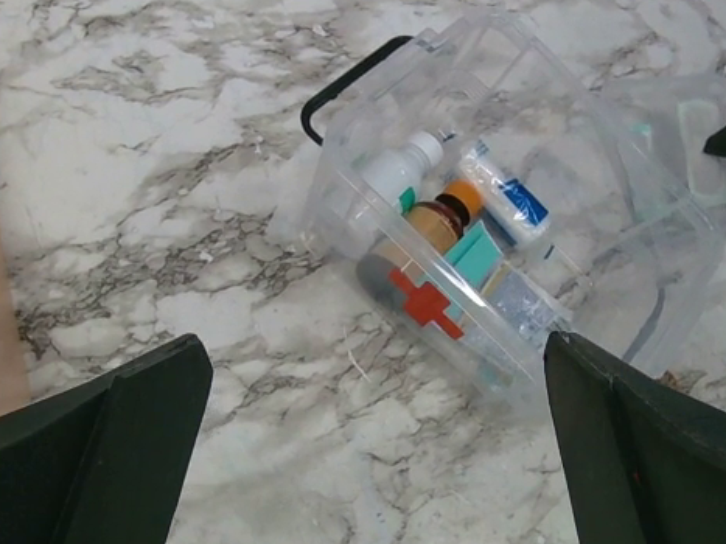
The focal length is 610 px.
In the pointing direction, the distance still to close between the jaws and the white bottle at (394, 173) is 22.5 cm.
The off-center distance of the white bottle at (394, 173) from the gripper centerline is 0.2 cm right.
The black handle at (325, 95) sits 24.9 cm from the gripper's fingertips.
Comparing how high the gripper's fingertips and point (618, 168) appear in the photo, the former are lower.
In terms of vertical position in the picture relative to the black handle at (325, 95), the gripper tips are further down.
